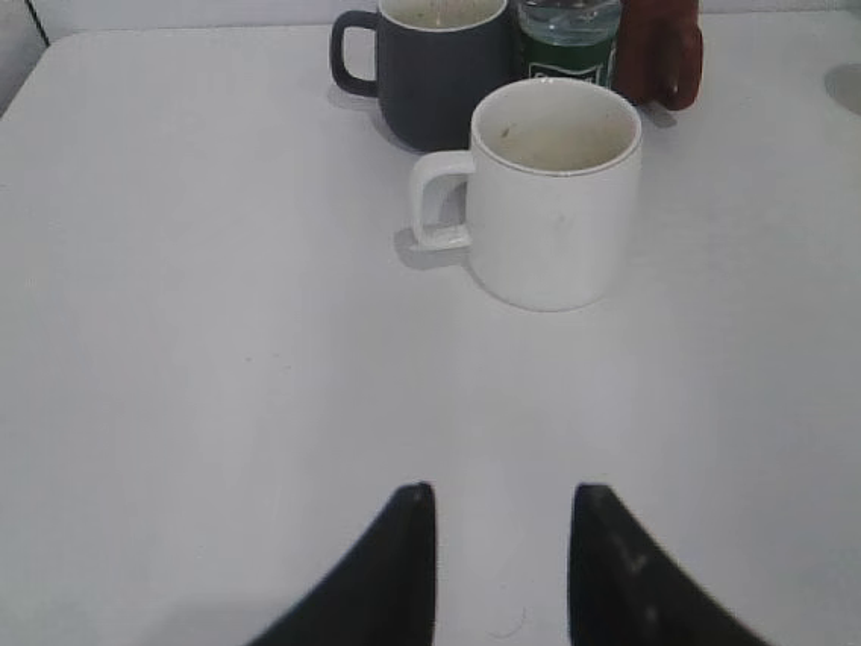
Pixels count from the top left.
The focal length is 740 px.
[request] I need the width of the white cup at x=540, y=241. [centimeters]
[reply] 11.1
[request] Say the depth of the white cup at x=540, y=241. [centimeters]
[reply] 35.5
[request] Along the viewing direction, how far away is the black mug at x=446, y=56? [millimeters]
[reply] 429
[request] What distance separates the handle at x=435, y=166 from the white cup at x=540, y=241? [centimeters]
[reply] 6.2
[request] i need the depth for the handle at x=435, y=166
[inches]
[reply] 14.0
